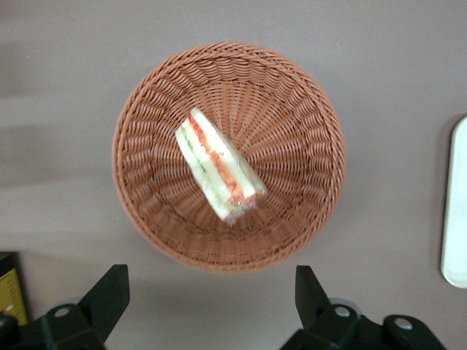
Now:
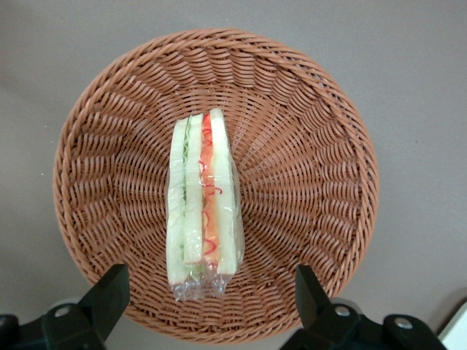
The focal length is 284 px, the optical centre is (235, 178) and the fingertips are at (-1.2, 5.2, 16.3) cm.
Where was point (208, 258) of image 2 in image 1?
[235, 192]
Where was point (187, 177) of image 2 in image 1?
[199, 158]
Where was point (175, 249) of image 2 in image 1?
[214, 200]
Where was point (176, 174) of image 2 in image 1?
[192, 161]
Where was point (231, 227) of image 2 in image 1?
[239, 169]
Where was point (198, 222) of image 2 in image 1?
[218, 177]
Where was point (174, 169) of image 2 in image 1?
[189, 159]
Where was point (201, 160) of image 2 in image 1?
[201, 144]
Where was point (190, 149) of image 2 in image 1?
[192, 142]
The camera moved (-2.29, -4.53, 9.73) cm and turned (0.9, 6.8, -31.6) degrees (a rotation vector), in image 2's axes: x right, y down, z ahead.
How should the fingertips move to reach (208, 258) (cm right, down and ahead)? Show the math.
In image 1: (235, 192)
Lens distortion: small
Corrected for the turn = (235, 192) rotated by (-0.9, -6.8, 31.6) degrees = (194, 185)
Disparity in y = 185 − 258 = -73 px
Pixels from centre = 185 − 178 = 7 px
Depth = (focal length × move down − pixels from centre × move ahead) ÷ disparity = (284 × (-4.53) − 7 × 9.73) ÷ (-73) = (-1286.52 − 68.11) ÷ (-73) = -1354.63 ÷ (-73) = 18.6 cm
Right of the camera = (x − centre x) × depth ÷ focal length = (208 − 235) × 18.6 ÷ 284 = -1.8 cm
Down from the camera = (y − centre y) × depth ÷ focal length = (258 − 178) × 18.6 ÷ 284 = 5.2 cm
From the fingertips = (right, down, depth) − fingertips = (-1.8, 5.2, 18.6) − (-1.2, 5.2, 16.3) = (-0.6, 0.0, 2.3) cm
If I closed now, would that point be between the fingertips? no
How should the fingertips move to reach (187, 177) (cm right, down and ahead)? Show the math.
In image 1: (199, 158)
Lens distortion: small
Corrected for the turn = (199, 158) rotated by (-0.9, -6.8, 31.6) degrees = (181, 137)
Disparity in y = 137 − 177 = -40 px
Pixels from centre = 137 − 178 = -41 px
Depth = (focal length × move down − pixels from centre × move ahead) ÷ disparity = (284 × (-4.53) − (-41) × 9.73) ÷ (-40) = (-1286.52 − (-398.93)) ÷ (-40) = -887.59 ÷ (-40) = 22.2 cm
Right of the camera = (x − centre x) × depth ÷ focal length = (187 − 235) × 22.2 ÷ 284 = -3.8 cm
Down from the camera = (y − centre y) × depth ÷ focal length = (177 − 178) × 22.2 ÷ 284 = -0.1 cm
From the fingertips = (right, down, depth) − fingertips = (-3.8, -0.1, 22.2) − (-1.2, 5.2, 16.3) = (-2.6, -5.3, 5.9) cm
If I closed now, would that point be between the fingertips? no
